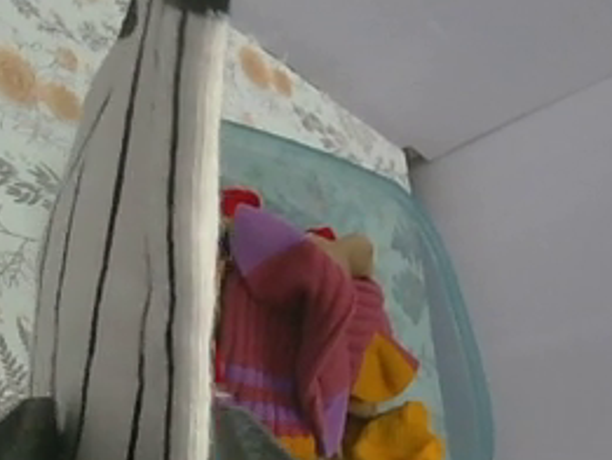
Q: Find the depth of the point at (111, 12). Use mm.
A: approx. 674mm
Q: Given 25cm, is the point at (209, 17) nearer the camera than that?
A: yes
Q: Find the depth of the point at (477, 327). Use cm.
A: approx. 94.0cm
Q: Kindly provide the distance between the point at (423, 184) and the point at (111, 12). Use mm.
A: approx. 474mm
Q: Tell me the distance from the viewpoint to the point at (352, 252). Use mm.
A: approx. 689mm
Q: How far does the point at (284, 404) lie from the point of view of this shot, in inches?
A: approx. 21.6in
